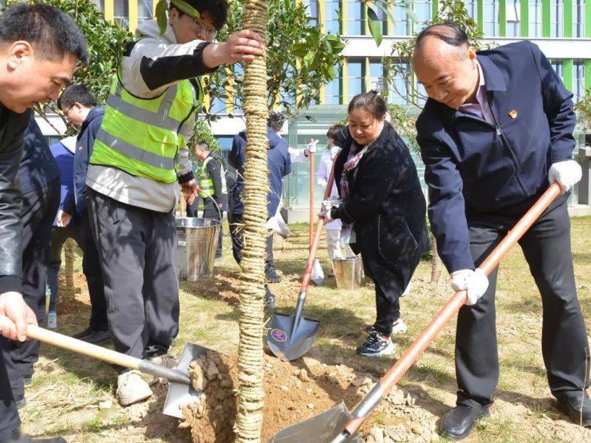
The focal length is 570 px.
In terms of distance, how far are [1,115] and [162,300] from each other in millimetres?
1459

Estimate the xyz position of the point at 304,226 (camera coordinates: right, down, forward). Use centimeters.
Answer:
(24, 13, 1530)

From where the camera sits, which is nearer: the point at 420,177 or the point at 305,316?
the point at 305,316

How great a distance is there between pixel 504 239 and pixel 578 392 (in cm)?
100

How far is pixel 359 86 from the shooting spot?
2619cm

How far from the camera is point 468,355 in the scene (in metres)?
2.96

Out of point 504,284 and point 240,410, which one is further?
point 504,284

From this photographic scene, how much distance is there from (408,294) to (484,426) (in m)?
3.21

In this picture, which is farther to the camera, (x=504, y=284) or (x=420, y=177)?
(x=420, y=177)

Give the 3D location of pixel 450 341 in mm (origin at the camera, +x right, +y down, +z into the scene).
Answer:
(1178, 914, 4380)

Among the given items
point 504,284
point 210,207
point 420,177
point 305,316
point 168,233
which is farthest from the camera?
point 420,177

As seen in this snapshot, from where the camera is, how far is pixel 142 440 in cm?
282

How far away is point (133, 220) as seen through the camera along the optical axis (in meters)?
3.10

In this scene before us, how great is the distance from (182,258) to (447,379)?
3890 millimetres

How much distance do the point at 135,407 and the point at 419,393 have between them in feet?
5.34

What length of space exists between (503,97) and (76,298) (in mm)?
4799

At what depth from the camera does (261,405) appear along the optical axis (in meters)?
2.38

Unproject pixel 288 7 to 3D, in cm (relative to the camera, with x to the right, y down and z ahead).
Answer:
(-9, -276, 736)

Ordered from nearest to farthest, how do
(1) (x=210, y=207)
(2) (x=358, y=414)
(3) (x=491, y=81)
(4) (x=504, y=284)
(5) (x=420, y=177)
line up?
(2) (x=358, y=414)
(3) (x=491, y=81)
(4) (x=504, y=284)
(1) (x=210, y=207)
(5) (x=420, y=177)

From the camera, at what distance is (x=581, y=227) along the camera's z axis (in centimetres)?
1378

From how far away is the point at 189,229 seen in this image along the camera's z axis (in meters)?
6.31

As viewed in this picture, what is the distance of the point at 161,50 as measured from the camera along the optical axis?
2616 mm

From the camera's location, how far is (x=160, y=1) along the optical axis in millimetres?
2405
